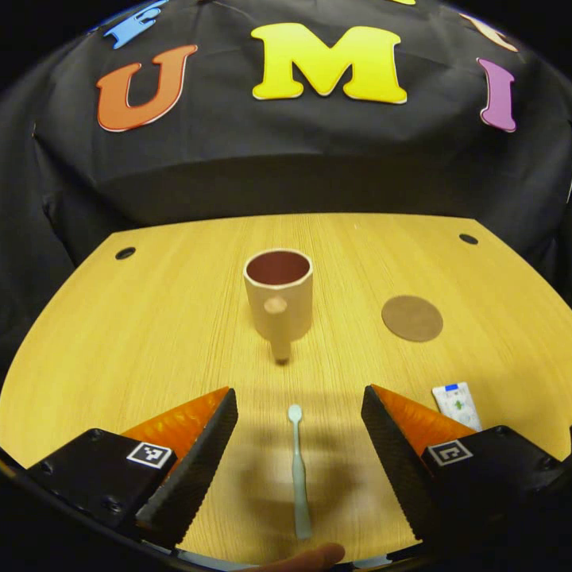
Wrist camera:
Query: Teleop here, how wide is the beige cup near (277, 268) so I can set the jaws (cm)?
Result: Around 6.1 cm.
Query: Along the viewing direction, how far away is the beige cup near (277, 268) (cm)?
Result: Around 30.1 cm.
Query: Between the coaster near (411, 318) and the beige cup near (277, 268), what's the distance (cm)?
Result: Around 18.3 cm.
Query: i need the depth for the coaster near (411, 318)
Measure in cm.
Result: Around 31.5 cm.
